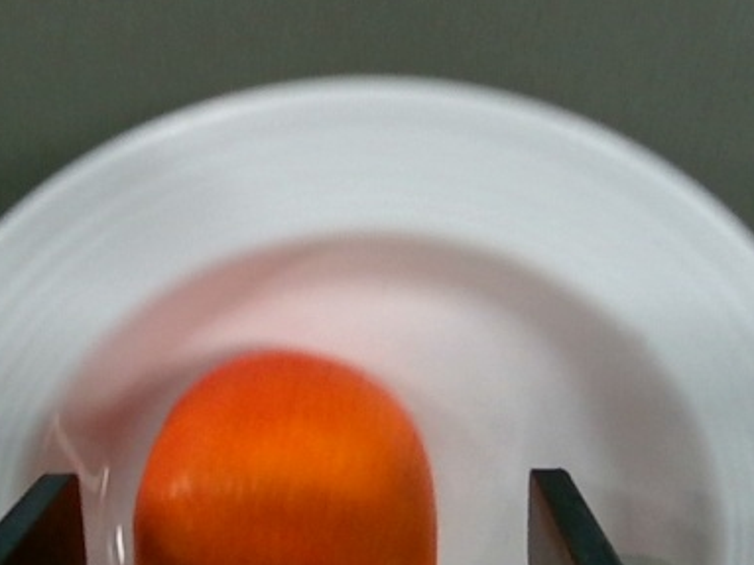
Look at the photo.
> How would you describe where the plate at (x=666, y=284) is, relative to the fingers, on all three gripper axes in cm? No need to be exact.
right by 8 centimetres, up by 5 centimetres and back by 0 centimetres
